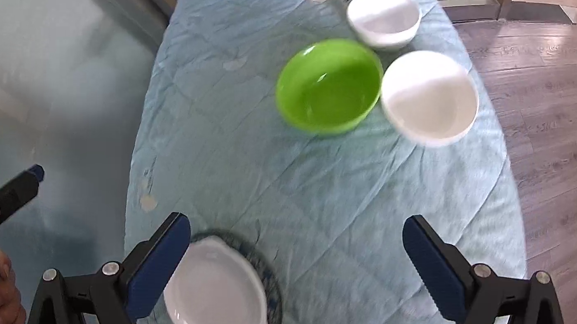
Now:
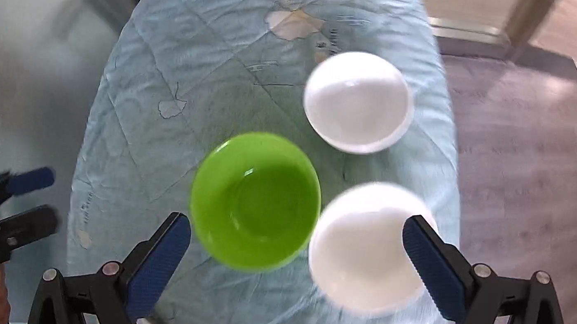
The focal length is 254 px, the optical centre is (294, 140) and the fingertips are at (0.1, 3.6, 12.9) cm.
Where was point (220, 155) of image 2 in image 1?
[294, 66]
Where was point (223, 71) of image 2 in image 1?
[276, 29]
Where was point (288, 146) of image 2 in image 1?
[349, 48]
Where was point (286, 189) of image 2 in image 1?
[350, 84]
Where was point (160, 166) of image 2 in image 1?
[232, 106]
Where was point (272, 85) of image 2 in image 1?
[318, 29]
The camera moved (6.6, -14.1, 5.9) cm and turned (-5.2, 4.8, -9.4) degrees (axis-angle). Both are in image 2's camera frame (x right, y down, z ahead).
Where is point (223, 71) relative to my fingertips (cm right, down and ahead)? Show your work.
Same point in image 1: (276, 29)
Lens distortion: too large to triangulate
Depth by eye ≈ 33.6 cm
Right of the camera ≈ -9.9 cm
Down from the camera ≈ -9.7 cm
From the fingertips = (right, down, depth) − fingertips = (-9.9, -9.7, 33.6) − (0.1, 3.6, 12.9) = (-10.0, -13.3, 20.7) cm
Between the fingers? no
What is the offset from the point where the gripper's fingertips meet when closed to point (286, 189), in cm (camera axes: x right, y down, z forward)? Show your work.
Same point in image 1: (350, 84)
Lens distortion: small
Without the rotation = (350, 84) rotated by (5.2, -4.8, 9.4) degrees = (339, 69)
Disparity in y = 69 − 189 = -120 px
Pixels from centre = 69 − 140 = -71 px
Depth = (focal length × move down − pixels from centre × move ahead) / disparity = (254 × (-14.1) − (-71) × 5.9) / (-120) = (-3581.4 − (-418.9)) / (-120) = -3162.5 / (-120) = 26.4 cm
Right of the camera = (x − centre x) × depth / focal length = (286 − 294) × 26.4 / 254 = -0.8 cm
Down from the camera = (y − centre y) × depth / focal length = (189 − 140) × 26.4 / 254 = 5.1 cm
From the fingertips = (right, down, depth) − fingertips = (-0.8, 5.1, 26.4) − (0.1, 3.6, 12.9) = (-0.9, 1.5, 13.5) cm
Between the fingers? no
